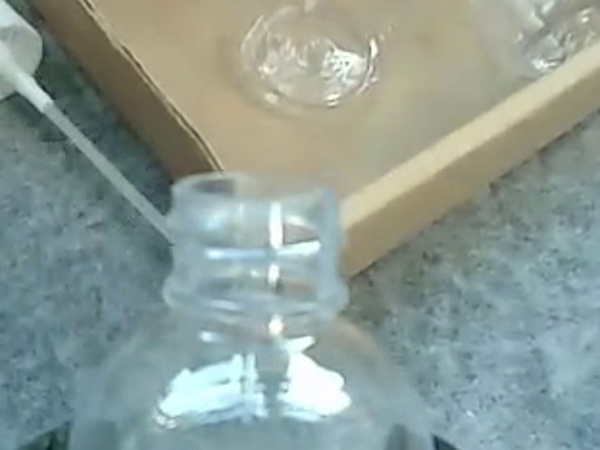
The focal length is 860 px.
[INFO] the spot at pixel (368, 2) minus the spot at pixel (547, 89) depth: 5.7 cm.
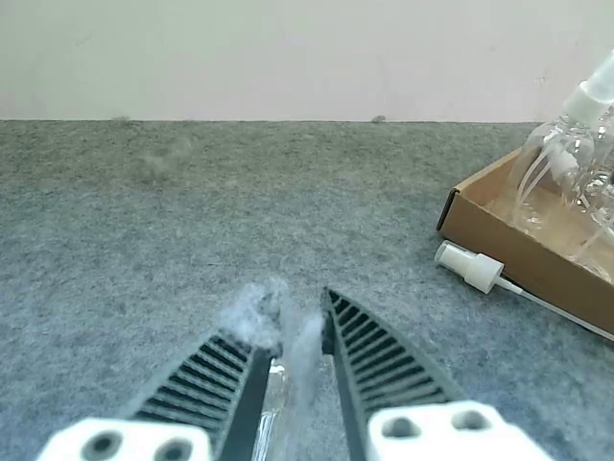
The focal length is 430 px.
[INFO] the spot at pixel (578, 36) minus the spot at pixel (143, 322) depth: 22.5 cm.
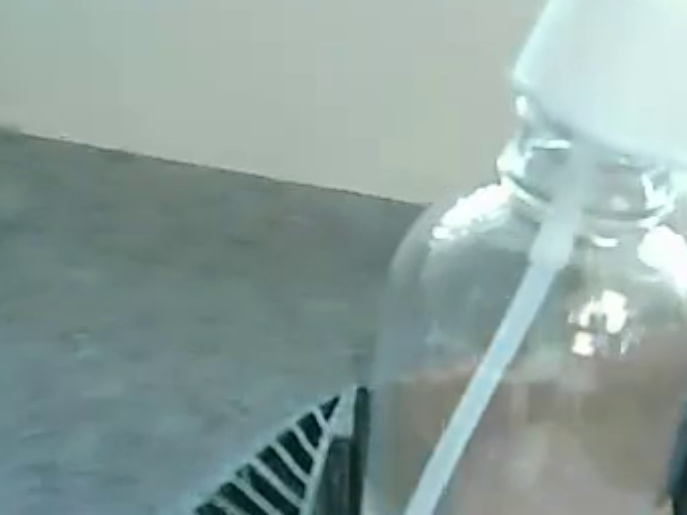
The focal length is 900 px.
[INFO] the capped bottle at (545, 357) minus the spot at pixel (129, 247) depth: -33.4 cm.
